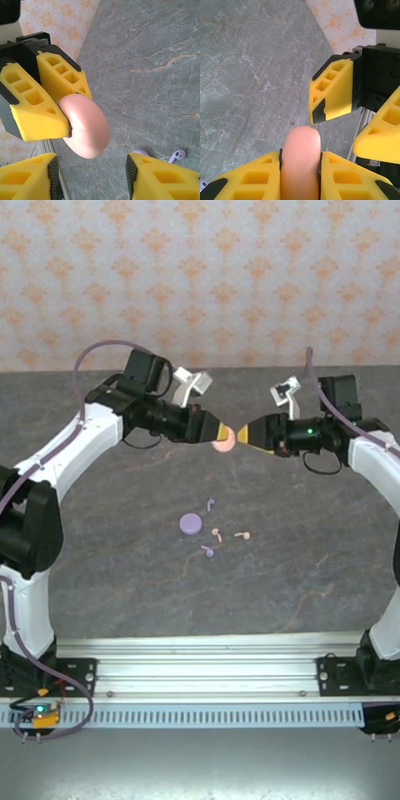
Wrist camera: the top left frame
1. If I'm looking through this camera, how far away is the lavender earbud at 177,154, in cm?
approx. 24.4 cm
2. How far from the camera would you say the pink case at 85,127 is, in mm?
approx. 101 mm
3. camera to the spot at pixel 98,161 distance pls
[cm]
approx. 40.5 cm
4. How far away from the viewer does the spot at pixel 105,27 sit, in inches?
approx. 21.8 in
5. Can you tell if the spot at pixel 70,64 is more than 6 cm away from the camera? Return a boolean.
true
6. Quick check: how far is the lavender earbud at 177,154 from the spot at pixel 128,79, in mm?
approx. 203 mm
